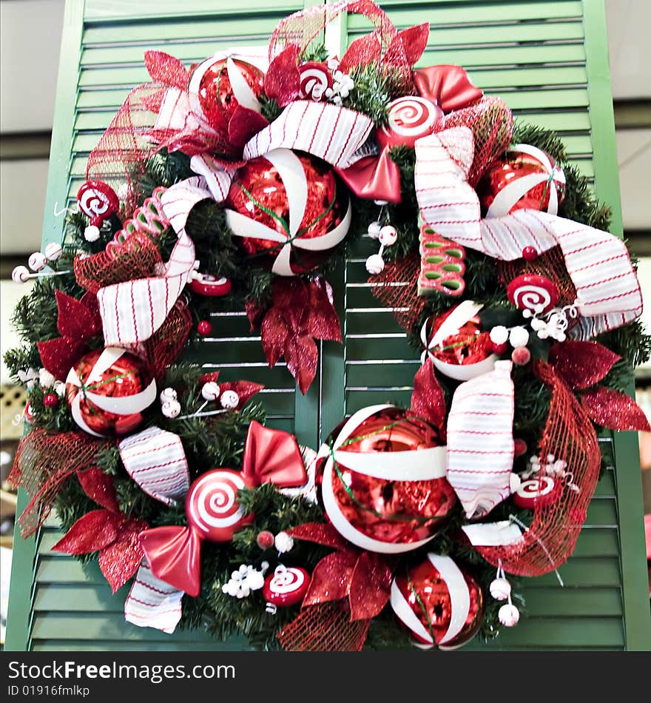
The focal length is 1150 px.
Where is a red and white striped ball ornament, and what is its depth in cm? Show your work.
Location: (385, 480)
Edges: (370, 406), (401, 551)
Apparent size = √((401 - 370)² + (551 - 406)²) = 148 px
Physical size ≈ 14.8 cm
Depth = focal length × physical size / apparent size = 1150 × 14.8 / 148 = 115.0 cm
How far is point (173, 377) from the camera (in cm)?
128.4
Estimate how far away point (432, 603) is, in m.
1.156
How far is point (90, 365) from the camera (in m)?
1.251
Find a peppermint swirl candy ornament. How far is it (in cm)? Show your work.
Location: (217, 505)
Edges: (214, 541), (220, 468)
Apparent size = √((220 - 214)² + (541 - 468)²) = 73 px
Physical size ≈ 7.6 cm
Depth = focal length × physical size / apparent size = 1150 × 7.6 / 73 = 119.7 cm
